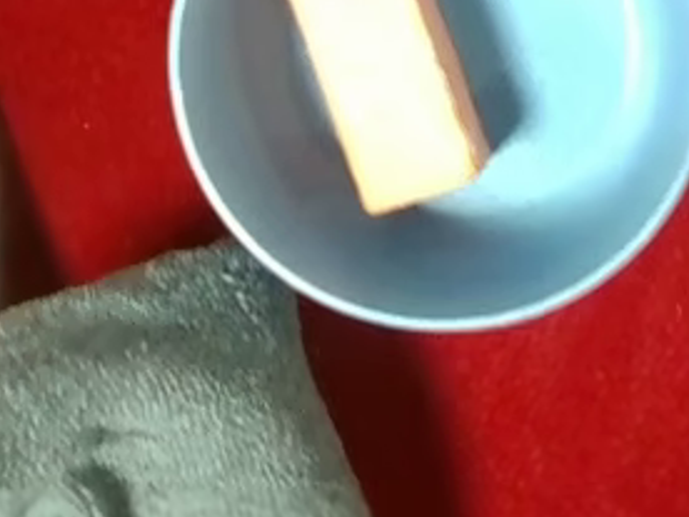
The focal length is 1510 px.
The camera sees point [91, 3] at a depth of 38 centimeters.
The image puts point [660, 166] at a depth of 33 centimeters.
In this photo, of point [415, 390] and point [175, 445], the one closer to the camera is point [175, 445].
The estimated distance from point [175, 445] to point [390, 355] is 8 centimeters.
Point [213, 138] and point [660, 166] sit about 10 centimeters from each other.
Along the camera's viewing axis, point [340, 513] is 34 centimeters out.
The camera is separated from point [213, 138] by 33 centimeters.
